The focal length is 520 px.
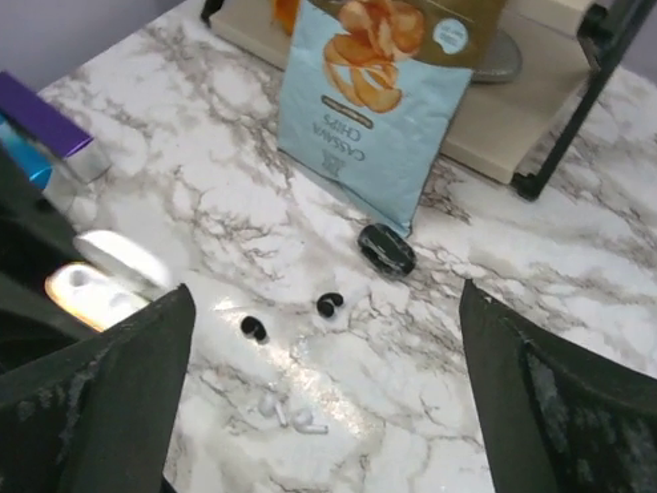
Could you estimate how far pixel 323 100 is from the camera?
50.9 centimetres

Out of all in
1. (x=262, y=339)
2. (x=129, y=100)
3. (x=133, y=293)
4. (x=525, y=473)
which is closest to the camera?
(x=525, y=473)

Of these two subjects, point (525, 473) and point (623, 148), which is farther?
point (623, 148)

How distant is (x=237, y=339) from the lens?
505 mm

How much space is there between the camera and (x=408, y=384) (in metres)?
0.473

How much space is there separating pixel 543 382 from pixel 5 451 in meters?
0.082

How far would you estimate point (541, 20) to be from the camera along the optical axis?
0.389 metres

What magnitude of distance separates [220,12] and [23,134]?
0.299 m

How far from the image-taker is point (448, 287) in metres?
0.518

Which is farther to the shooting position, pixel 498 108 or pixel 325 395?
pixel 498 108

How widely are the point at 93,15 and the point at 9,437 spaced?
2.575 ft

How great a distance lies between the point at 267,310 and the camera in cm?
51.8

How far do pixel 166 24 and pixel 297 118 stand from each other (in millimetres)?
344

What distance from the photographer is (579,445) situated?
7.6 centimetres

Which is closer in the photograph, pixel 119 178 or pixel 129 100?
pixel 119 178

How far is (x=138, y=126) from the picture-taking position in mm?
652

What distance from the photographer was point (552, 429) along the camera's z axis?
8.6 centimetres

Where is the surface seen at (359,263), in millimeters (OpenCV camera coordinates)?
(32, 17, 537)

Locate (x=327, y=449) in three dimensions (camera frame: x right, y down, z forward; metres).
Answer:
(0.000, 0.174, 0.451)

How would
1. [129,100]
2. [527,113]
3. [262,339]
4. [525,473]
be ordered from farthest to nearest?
[129,100]
[527,113]
[262,339]
[525,473]

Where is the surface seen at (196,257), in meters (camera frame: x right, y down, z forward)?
(-0.139, 0.011, 0.554)

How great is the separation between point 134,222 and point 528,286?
42.3 cm

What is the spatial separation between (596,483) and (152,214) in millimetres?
568
